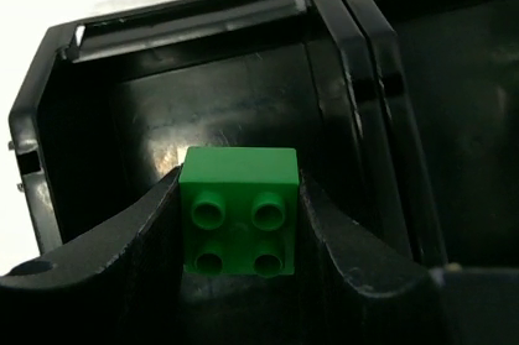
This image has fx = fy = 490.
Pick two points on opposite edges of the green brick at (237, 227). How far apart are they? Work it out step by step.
Actual size: about 3.6 cm
Opposite edges: (236, 274), (240, 148)
Apparent size = sqrt((240 - 236)^2 + (274 - 148)^2) = 126 px
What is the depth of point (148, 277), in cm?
9.3
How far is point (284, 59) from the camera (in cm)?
23.0
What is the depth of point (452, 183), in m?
0.234
